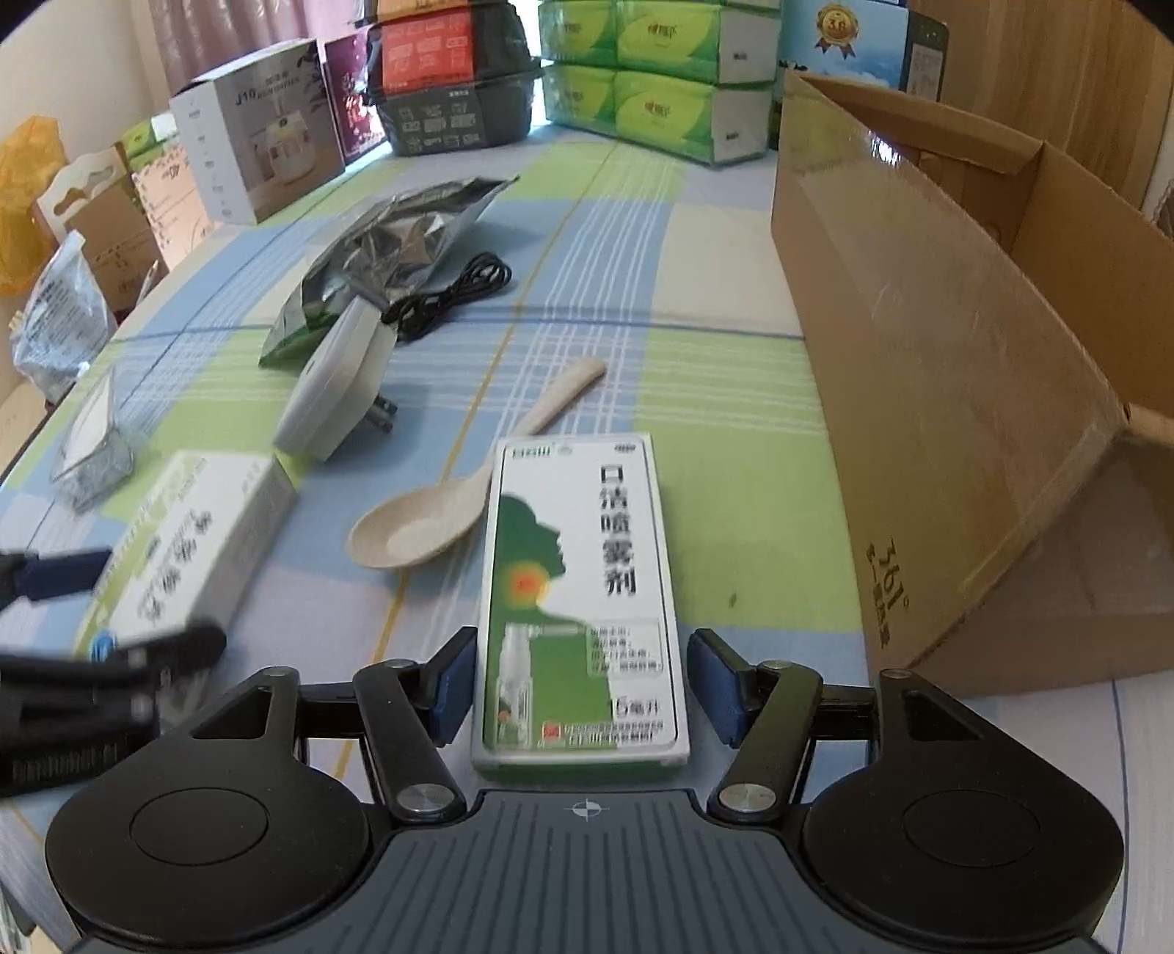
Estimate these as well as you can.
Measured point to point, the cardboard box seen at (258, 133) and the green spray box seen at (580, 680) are 60cm apart.
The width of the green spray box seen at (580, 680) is 5cm.
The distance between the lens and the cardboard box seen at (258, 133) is 39cm.
